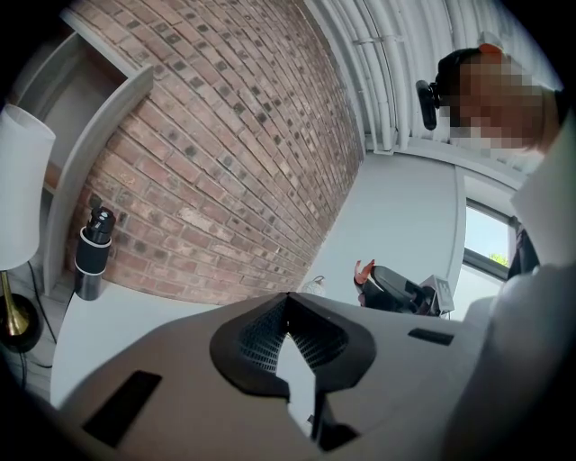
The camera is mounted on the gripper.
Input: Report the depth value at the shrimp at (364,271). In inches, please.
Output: I'd say 8.0 inches.
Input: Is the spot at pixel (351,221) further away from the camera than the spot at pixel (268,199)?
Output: Yep.
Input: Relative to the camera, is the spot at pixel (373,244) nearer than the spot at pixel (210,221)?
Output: Nope.
